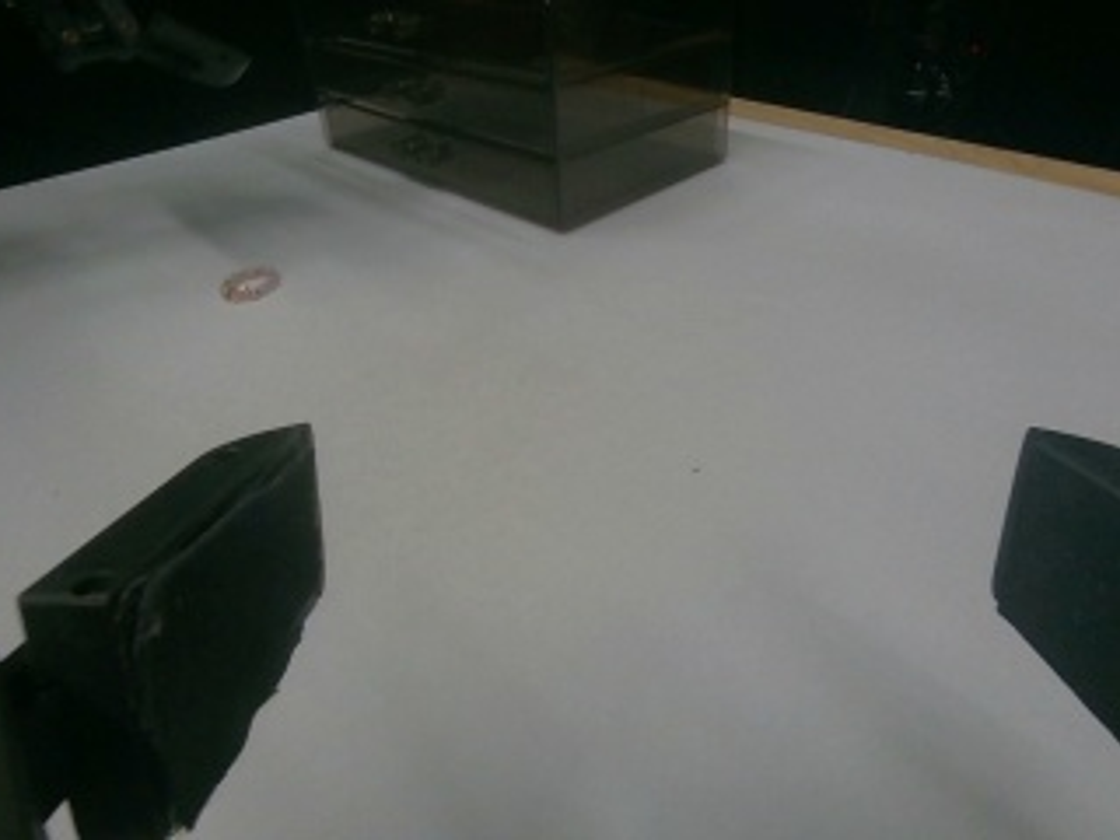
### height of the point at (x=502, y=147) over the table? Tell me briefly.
It's 3.4 cm up.

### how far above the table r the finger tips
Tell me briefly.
The drop is 8.2 cm.

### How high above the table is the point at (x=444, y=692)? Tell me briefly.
Its height is 0.0 cm.

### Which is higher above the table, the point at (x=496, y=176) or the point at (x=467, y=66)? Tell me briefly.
The point at (x=467, y=66) is higher.

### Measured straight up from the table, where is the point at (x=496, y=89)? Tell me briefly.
It's 6.1 cm up.

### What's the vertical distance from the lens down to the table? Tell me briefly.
The camera is at 15.6 cm.

